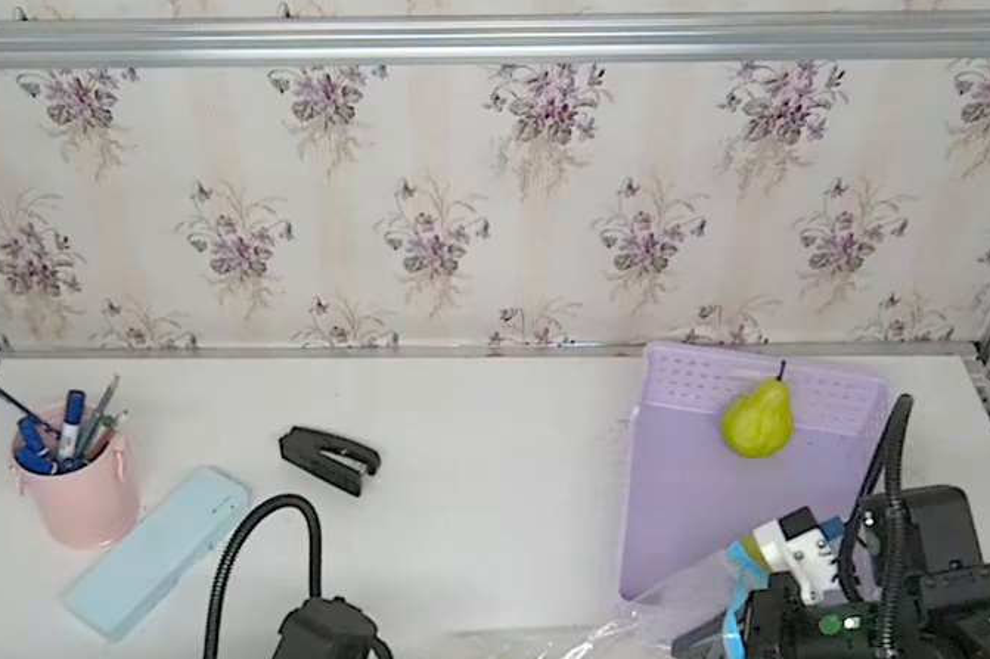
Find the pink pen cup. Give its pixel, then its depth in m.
(96, 503), 1.028 m
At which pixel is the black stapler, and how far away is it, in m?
(307, 450), 1.117 m
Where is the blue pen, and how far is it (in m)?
(75, 401), 1.017 m
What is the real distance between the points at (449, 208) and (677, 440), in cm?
34.6
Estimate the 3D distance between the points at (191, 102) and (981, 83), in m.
0.760
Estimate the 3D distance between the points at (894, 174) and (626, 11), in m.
0.346
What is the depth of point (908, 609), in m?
0.656
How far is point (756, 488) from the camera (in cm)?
109.4
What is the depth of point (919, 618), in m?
0.654
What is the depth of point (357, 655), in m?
0.747
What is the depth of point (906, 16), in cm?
98.0
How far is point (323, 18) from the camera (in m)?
0.980
